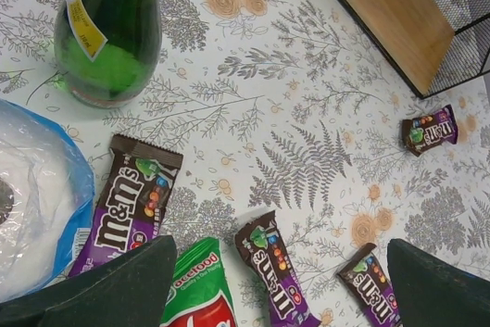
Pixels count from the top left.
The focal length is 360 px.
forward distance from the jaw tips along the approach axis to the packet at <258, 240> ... 4.7 inches
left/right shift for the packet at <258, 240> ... left by 0.9 inches
